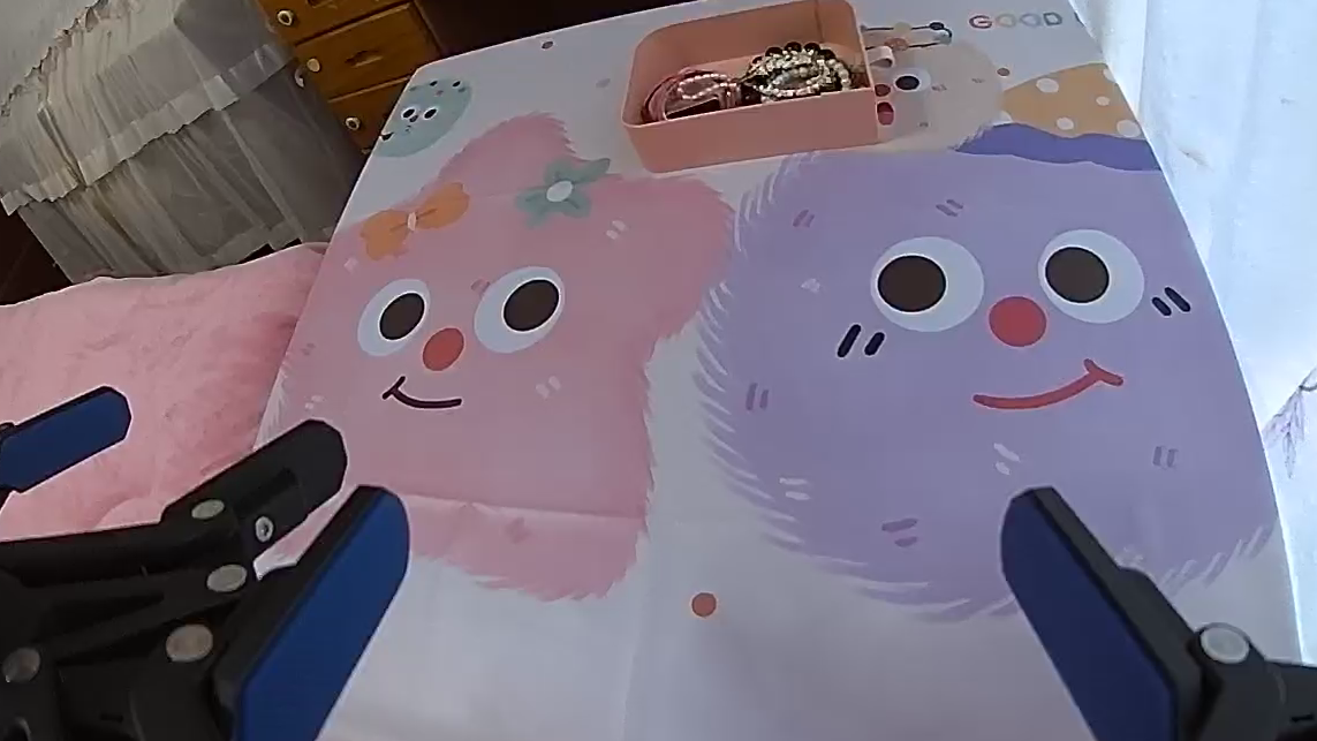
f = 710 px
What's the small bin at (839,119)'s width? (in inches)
approximately 7.3 inches

